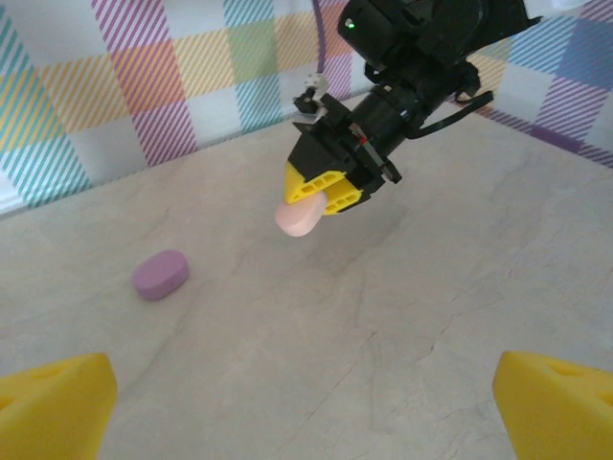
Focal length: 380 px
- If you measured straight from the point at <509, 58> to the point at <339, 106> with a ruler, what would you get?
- roughly 0.535 m
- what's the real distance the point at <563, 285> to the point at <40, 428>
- About 0.463 m.
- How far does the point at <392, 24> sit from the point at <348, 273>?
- Around 0.249 m, point to point.
